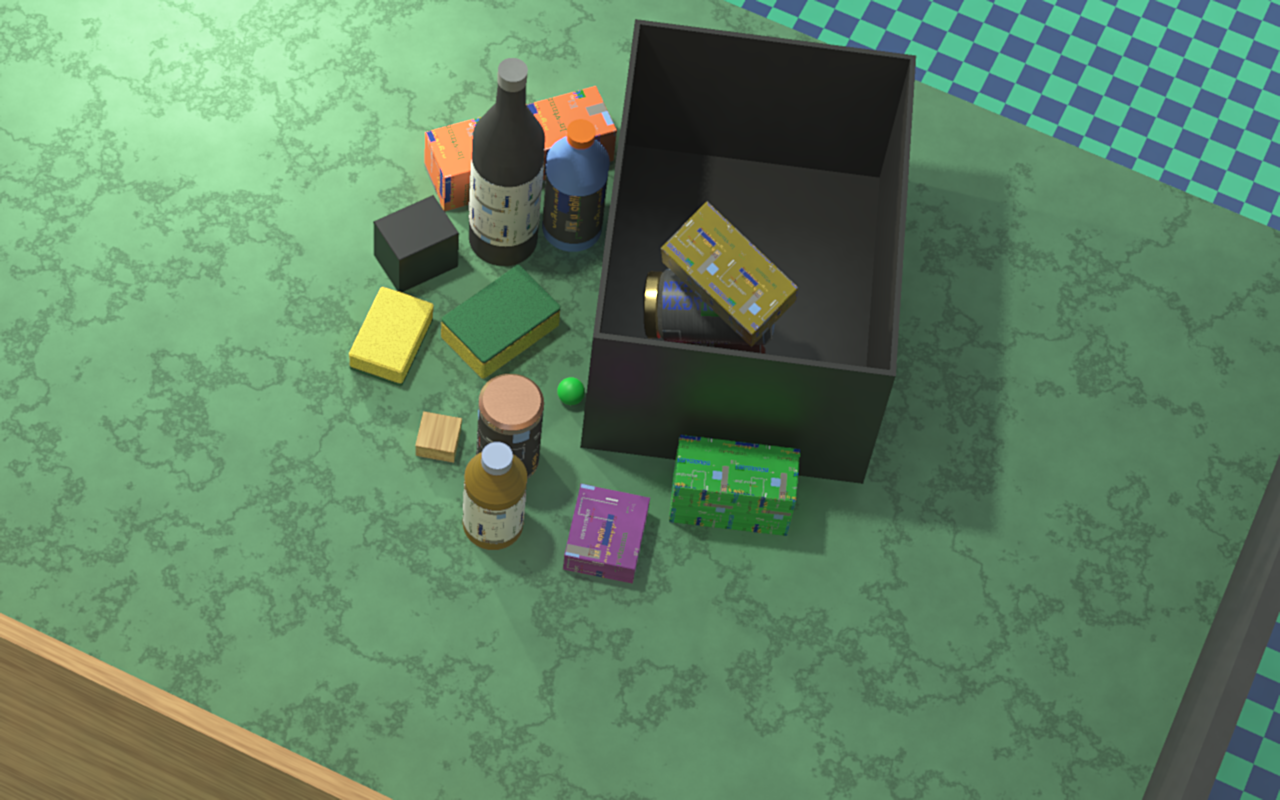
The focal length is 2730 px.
I want to know how far the bottle at (506, 173) is from the camera. 2.83 metres or so.
From this vantage point, how far off is point (510, 188)? Its depth is about 2.85 metres.
Straight-line distance, point (220, 498) to the can at (512, 417)? ~0.32 metres
Camera-to-box at (734, 485) range? Depth: 2.77 metres.
Please report the distance between the lens and point (244, 151). 3.03 metres.
What's the camera depth reading for the can at (512, 417)? Somewhere near 2.74 metres.
